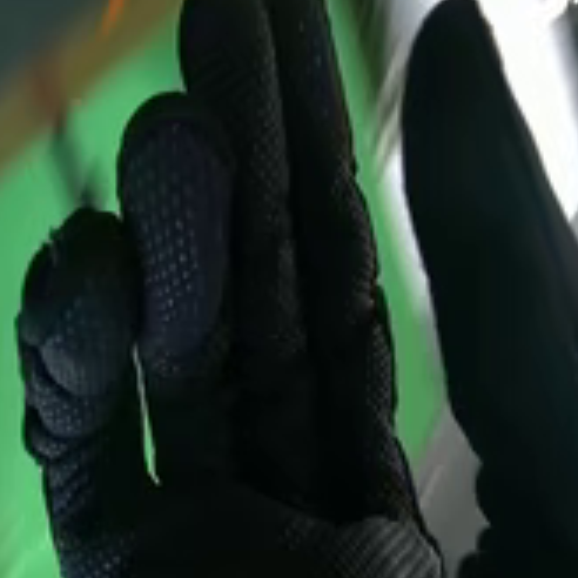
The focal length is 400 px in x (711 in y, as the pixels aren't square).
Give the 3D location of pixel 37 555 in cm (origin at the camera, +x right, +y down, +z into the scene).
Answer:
(-77.2, 45.9, 116.3)

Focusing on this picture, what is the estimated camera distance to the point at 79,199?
1.460 ft

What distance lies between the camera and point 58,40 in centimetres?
30.8

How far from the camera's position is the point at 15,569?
113.9 cm

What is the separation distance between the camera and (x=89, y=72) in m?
0.40

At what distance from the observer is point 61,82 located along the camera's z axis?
1.208ft

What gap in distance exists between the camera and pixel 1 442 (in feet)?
3.68

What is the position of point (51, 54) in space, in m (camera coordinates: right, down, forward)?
(-0.201, -0.112, 0.315)

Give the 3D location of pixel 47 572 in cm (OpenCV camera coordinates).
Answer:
(-74.5, 49.4, 117.6)

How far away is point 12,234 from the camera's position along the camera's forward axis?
111.5cm

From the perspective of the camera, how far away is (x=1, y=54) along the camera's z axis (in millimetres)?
272

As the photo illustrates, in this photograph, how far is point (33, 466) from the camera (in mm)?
1157
